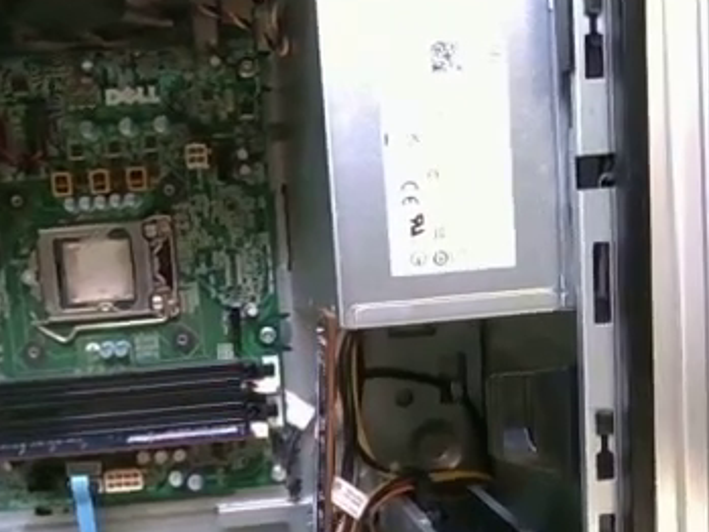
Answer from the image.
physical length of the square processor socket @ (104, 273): 0.07 meters
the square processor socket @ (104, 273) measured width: 0.05 meters
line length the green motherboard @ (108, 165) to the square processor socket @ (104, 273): 0.05 meters
